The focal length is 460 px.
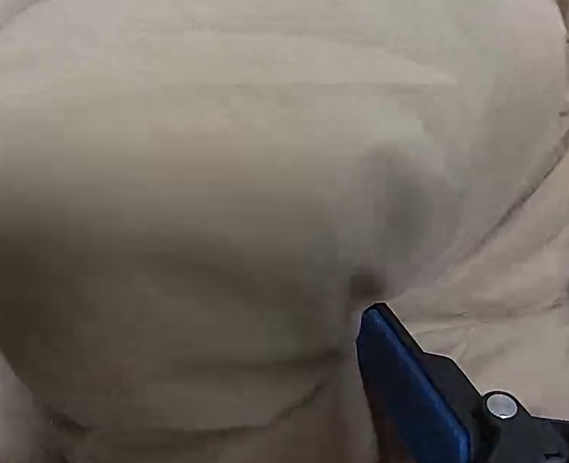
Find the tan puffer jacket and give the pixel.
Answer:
(170,125)

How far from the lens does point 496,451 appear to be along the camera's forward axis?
0.065 metres

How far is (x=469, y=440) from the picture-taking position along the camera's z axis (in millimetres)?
70

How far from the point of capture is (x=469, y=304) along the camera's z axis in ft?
0.382

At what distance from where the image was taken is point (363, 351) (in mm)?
110
